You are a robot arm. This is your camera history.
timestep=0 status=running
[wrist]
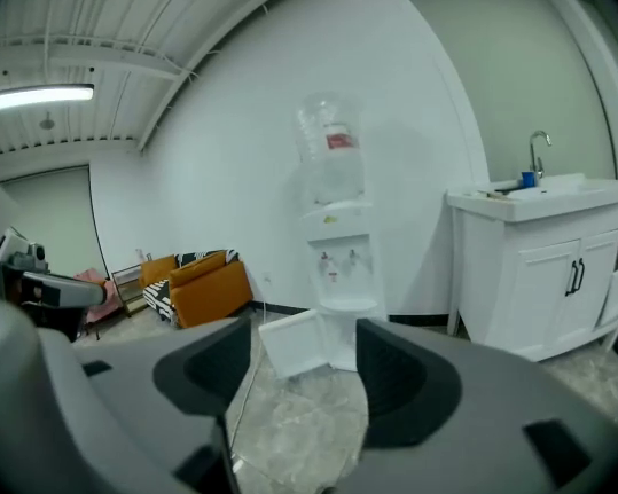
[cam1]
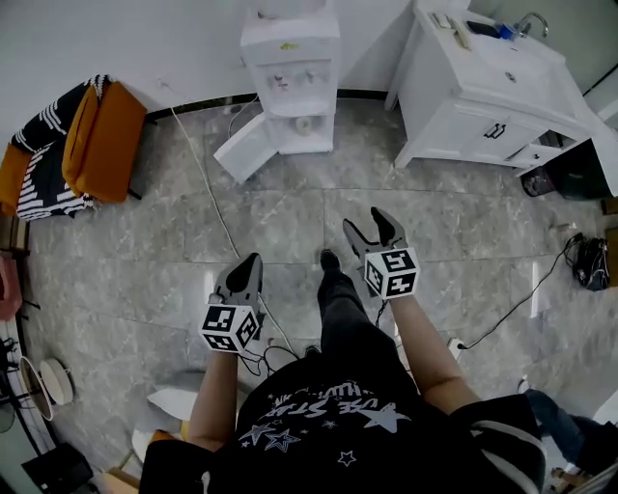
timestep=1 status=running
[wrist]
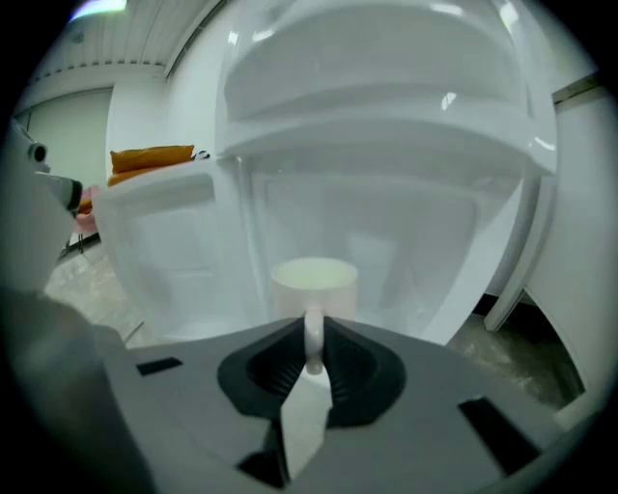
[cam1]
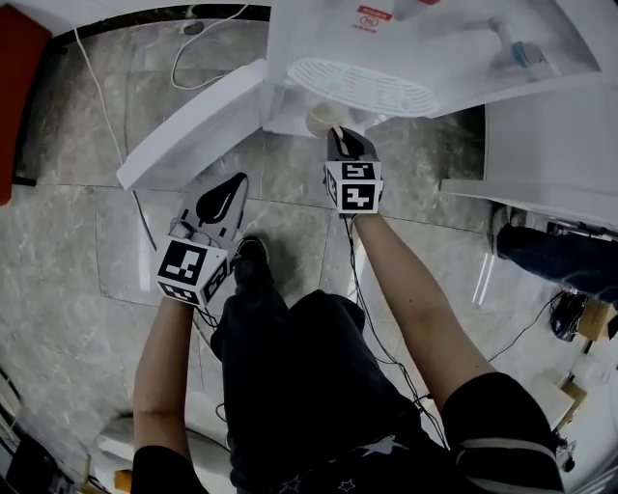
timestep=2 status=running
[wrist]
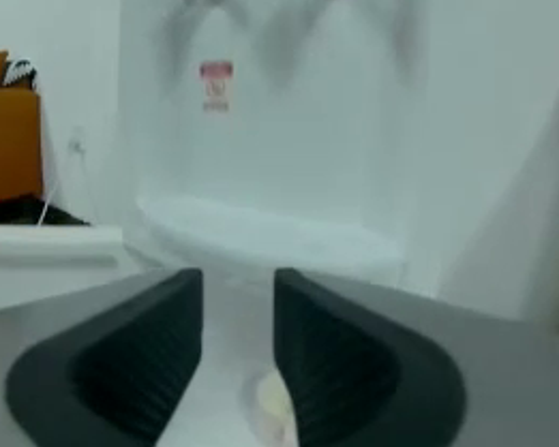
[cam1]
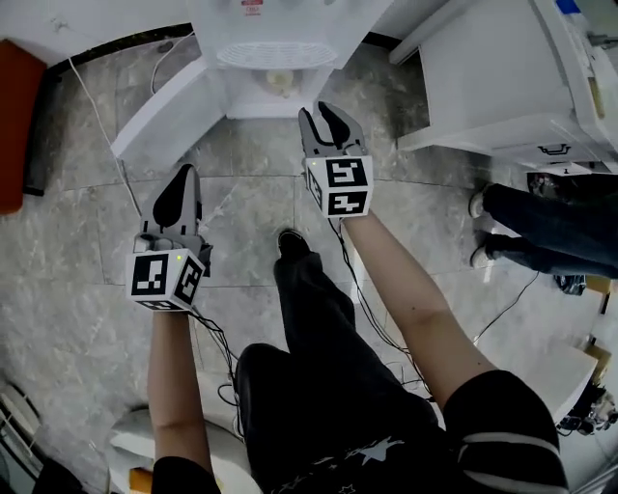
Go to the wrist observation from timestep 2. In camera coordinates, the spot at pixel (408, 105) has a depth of 0.2 meters.
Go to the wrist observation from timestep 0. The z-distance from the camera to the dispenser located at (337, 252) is 0.7 meters.
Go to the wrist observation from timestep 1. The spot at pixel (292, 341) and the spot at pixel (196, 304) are 0.3 meters apart.
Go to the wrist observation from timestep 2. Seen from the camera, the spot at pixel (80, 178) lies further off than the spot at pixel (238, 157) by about 0.7 meters.
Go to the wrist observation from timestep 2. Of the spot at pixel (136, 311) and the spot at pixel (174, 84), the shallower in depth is the spot at pixel (136, 311).
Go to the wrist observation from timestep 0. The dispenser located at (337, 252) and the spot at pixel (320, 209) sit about 0.2 meters from each other.
